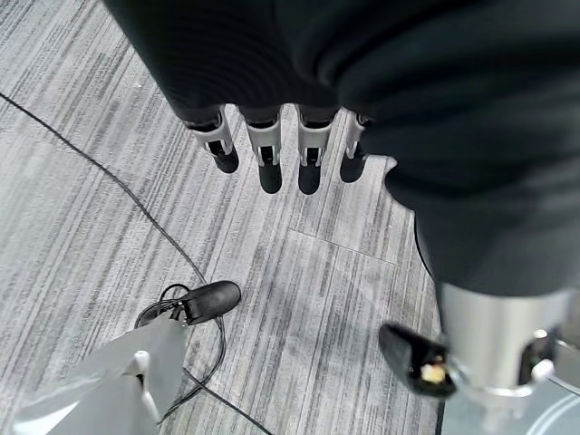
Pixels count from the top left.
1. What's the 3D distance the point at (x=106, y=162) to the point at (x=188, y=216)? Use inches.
Looks like 6.9 in.
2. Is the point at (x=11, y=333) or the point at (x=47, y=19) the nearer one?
The point at (x=11, y=333) is in front.
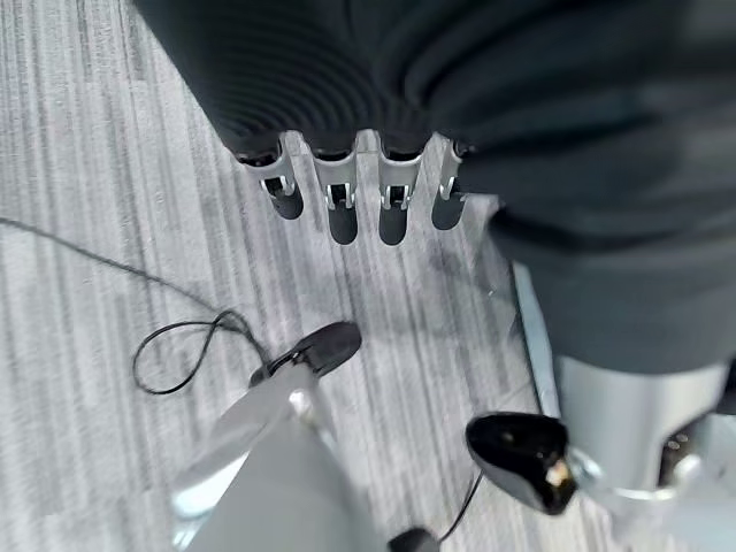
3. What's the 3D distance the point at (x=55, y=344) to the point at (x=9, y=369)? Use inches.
Looks like 2.2 in.
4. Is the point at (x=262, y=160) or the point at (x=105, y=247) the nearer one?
The point at (x=262, y=160) is in front.
